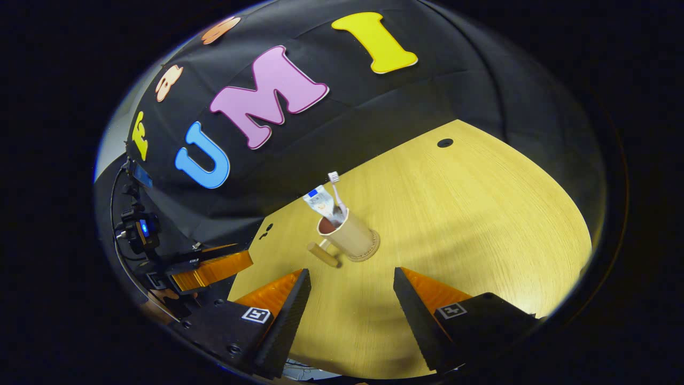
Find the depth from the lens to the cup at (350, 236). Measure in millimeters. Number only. 315
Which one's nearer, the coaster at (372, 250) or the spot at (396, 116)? coaster at (372, 250)
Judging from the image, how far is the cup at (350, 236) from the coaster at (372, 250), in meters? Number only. 0.066
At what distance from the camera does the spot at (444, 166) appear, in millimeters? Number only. 384
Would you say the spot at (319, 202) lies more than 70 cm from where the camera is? no
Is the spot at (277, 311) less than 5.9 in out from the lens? yes
